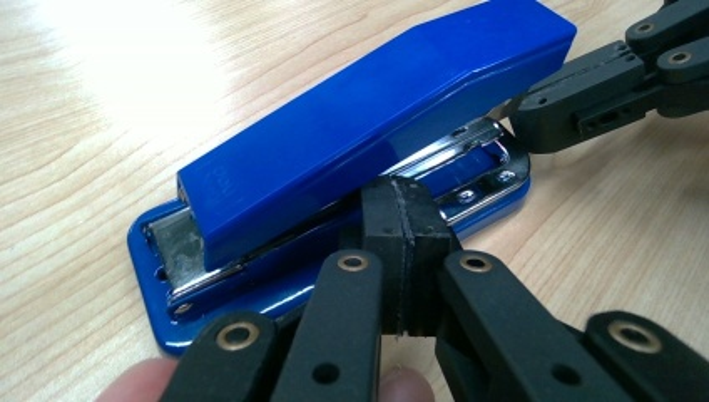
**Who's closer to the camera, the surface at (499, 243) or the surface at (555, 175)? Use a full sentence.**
In this photo, of the surface at (499, 243) and the surface at (555, 175), the one closer to the camera is the surface at (499, 243).

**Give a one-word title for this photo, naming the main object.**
Stapler

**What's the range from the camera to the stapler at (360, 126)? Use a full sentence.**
In this image, the depth of the stapler at (360, 126) is roughly 8.6 cm.

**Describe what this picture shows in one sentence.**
Black gripper fingers are positioned at a blue stapler resting on a light wood-grain surface, with fingertips partly visible at the bottom edge.

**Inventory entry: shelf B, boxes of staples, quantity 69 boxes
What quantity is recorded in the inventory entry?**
69 boxes

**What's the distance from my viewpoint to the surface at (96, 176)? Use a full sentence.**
The surface at (96, 176) sits 12.9 cm from the camera.

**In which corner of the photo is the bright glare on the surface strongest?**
The upper left

